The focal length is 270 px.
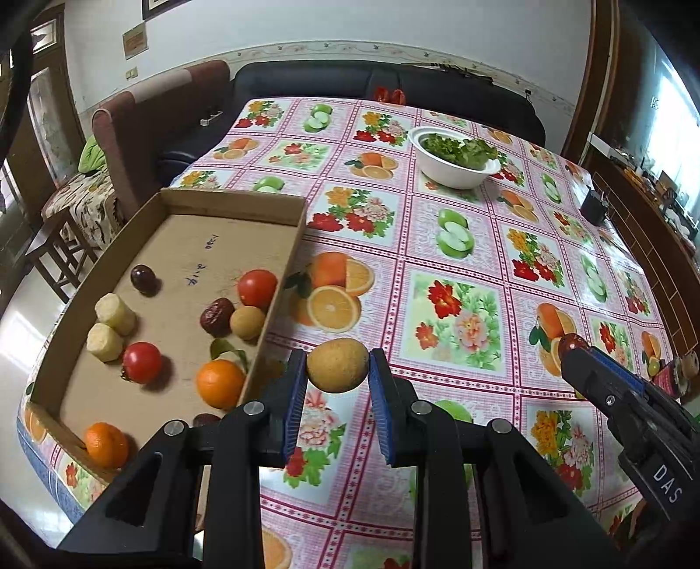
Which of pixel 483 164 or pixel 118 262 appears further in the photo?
pixel 483 164

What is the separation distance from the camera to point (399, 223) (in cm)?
30.2

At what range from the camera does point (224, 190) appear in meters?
0.273

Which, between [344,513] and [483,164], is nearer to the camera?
[344,513]

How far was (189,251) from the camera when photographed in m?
0.258

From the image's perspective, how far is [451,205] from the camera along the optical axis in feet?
1.076

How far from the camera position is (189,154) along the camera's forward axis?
1010mm

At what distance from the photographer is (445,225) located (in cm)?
30.5

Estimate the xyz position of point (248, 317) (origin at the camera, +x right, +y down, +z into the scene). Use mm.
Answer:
(-66, 23, 192)

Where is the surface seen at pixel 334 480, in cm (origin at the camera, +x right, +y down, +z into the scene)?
(-0.1, 12.6, 14.3)

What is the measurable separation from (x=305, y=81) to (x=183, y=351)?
4.953ft

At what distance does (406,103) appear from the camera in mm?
1112

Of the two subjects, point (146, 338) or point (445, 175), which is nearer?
point (146, 338)

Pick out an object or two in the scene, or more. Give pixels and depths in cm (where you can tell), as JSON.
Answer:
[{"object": "cardboard tray", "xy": [280, 280], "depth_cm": 19.9}, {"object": "red date", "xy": [215, 315], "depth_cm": 19.2}, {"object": "armchair", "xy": [131, 131], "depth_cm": 80.1}, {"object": "small tan round fruit", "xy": [337, 371], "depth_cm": 10.7}, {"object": "red jar", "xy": [672, 378]}]

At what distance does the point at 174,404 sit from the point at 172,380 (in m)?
0.020

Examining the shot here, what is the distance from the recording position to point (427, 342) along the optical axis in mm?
211

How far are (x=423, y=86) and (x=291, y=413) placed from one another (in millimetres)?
1527

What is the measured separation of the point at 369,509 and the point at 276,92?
1672mm
